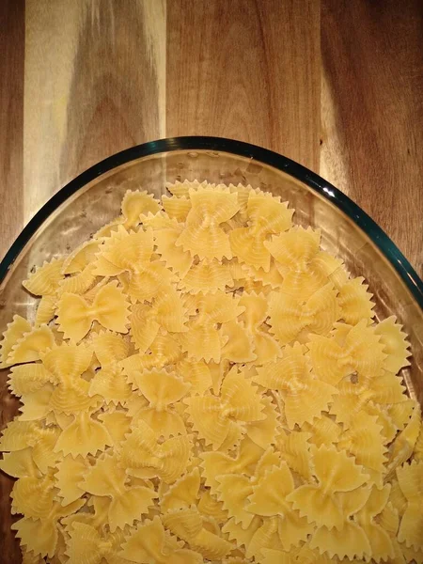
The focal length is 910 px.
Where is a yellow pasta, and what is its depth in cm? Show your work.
Pixel: (327, 486)
Edges: (311, 522), (344, 451)
Size in pixels = sqrt((344 - 311)^2 + (522 - 451)^2) = 78 px
True size ≈ 3.7 cm
Depth = focal length * true size / size in pixels = 910 * 3.7 / 78 = 43.2 cm
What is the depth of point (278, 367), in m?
0.44
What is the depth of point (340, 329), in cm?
44.0
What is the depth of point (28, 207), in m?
0.48
